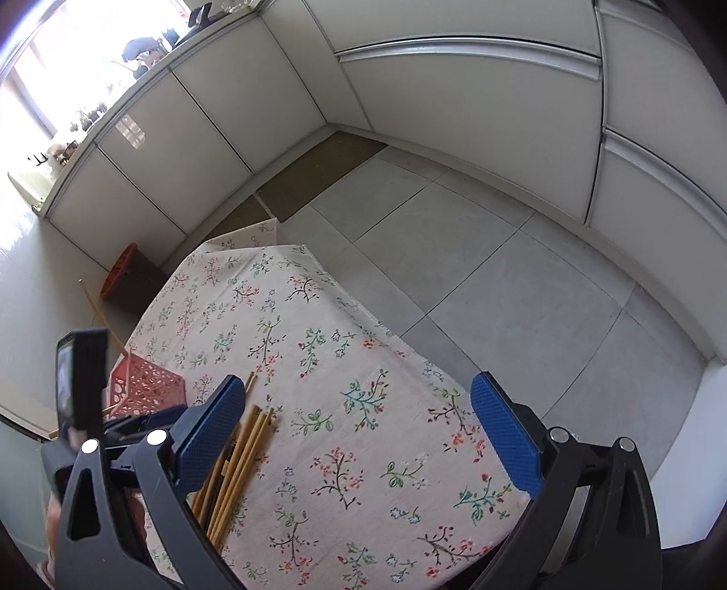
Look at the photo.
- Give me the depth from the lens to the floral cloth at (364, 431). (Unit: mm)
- 219mm
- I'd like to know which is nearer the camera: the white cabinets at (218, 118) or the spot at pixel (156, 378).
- the spot at pixel (156, 378)
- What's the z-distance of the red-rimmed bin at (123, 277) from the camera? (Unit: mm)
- 744mm
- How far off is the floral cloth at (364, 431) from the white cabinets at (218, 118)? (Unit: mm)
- 1172mm
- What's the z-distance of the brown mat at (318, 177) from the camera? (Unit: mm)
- 990mm
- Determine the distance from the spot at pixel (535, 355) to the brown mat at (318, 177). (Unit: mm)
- 928mm
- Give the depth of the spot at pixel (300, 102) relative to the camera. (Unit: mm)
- 965mm
